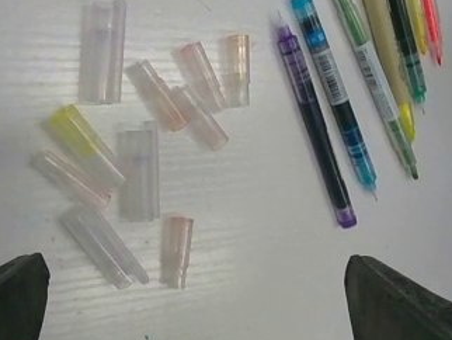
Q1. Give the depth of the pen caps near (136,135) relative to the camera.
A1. 24 cm

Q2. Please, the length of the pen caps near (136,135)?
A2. 4 cm

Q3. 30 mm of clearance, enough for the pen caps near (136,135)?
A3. yes

